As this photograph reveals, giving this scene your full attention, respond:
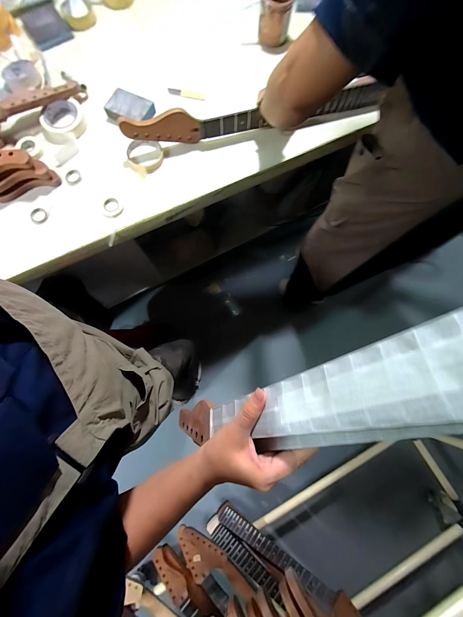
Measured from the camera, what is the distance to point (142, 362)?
21.75 inches

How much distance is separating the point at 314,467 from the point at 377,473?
0.40m

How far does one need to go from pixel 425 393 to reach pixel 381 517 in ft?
4.51

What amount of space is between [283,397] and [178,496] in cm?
17.0

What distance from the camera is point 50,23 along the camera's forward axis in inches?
27.05

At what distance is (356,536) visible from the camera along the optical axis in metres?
1.02

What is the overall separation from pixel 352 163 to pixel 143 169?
1.560 ft

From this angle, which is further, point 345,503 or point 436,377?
point 345,503

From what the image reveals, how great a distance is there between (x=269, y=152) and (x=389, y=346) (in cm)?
61.9

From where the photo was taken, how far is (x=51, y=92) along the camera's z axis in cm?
57.4

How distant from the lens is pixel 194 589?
2.641 feet

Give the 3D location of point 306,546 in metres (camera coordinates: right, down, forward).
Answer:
(0.315, 0.999, 1.019)

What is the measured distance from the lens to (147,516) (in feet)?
0.89

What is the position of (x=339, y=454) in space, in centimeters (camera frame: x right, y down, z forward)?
(47.4, 64.2, 106.7)

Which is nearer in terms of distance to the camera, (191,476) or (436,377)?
(436,377)

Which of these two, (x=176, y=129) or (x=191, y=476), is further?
(x=176, y=129)

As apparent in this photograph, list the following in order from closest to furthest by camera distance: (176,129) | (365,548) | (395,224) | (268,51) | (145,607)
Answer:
(395,224) → (176,129) → (268,51) → (145,607) → (365,548)

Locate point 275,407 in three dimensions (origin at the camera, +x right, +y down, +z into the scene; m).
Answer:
(0.043, 0.095, 0.234)

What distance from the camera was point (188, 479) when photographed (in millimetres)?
271

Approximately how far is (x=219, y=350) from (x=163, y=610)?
913mm

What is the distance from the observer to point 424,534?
966mm

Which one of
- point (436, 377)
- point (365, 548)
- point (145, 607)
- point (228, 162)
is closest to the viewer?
point (436, 377)

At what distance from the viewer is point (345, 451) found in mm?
1056
